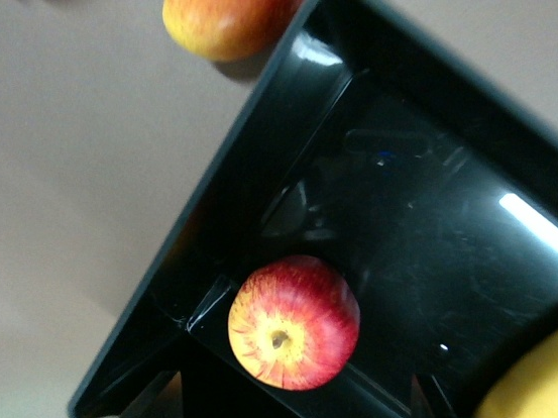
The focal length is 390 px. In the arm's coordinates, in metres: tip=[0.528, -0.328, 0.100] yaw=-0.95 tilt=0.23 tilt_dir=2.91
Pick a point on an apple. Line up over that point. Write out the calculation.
Apple: pixel (294, 321)
Spot straight below the gripper: (313, 351)
Gap right in the picture ≈ -0.009 m
Gap up in the picture ≈ 0.016 m
Picture right, in the arm's axes = (cos(yaw), sin(yaw)) = (cos(-0.95), sin(-0.95)) = (0.582, -0.813)
Picture up, in the arm's axes = (-sin(yaw), cos(yaw)) = (0.813, 0.582)
Move = gap right · picture right + gap up · picture up = -0.009 · (0.582, -0.813) + 0.016 · (0.813, 0.582) = (0.008, 0.017) m
Goal = tip + move = (0.528, -0.328) + (0.008, 0.017) = (0.536, -0.311) m
Length of the move = √(0.008² + 0.017²) = 0.019 m
Lined up before the move (within 0.02 m)? 0.019 < 0.02, so yes
